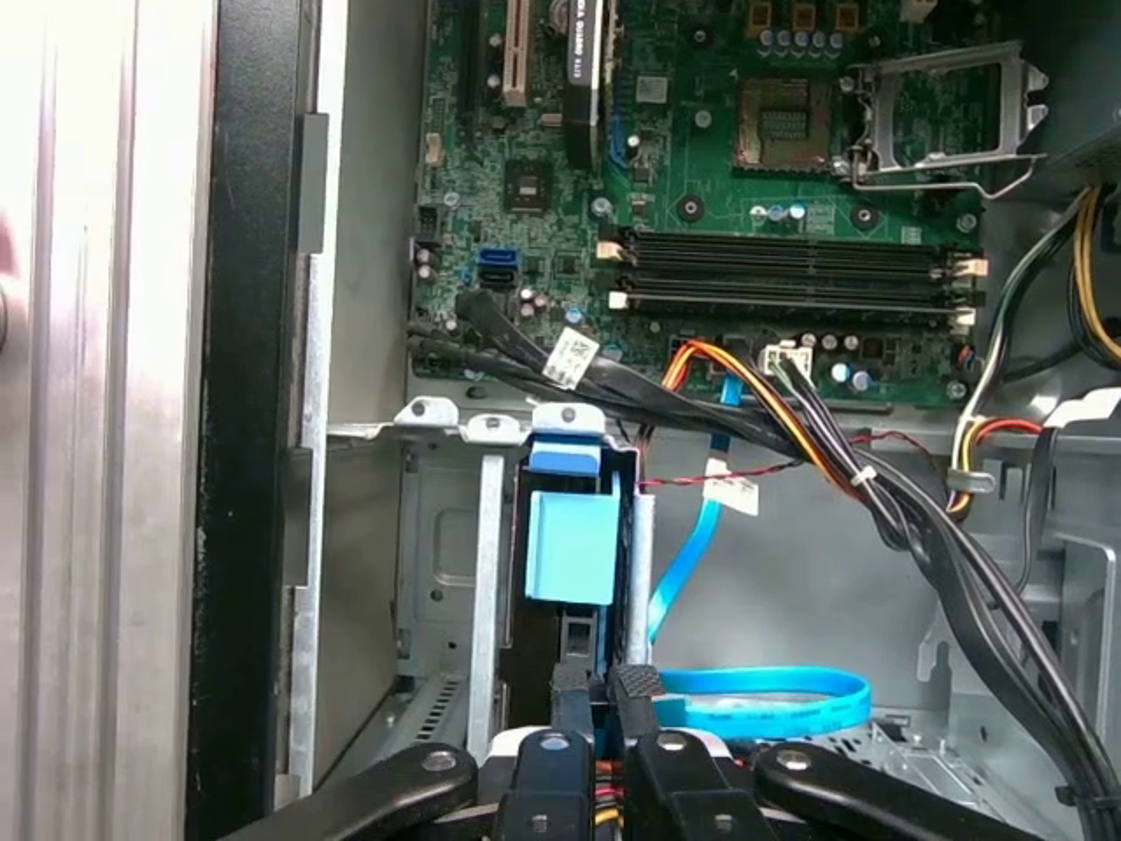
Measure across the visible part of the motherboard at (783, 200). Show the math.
True size: about 24.3 cm
Endpoints: (419, 190), (981, 206)
Apparent size = sqrt((981 - 419)^2 + (206 - 190)^2) = 562 px
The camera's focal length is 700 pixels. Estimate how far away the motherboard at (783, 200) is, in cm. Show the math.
Depth = focal length * true size / apparent size = 700 * 24.3 / 562 = 30.3 cm
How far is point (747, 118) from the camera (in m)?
0.299
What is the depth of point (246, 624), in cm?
15.4
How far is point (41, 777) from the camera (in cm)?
34.1
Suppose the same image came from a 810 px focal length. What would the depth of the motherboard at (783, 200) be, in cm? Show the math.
Depth = focal length * true size / apparent size = 810 * 24.3 / 562 = 35.0 cm
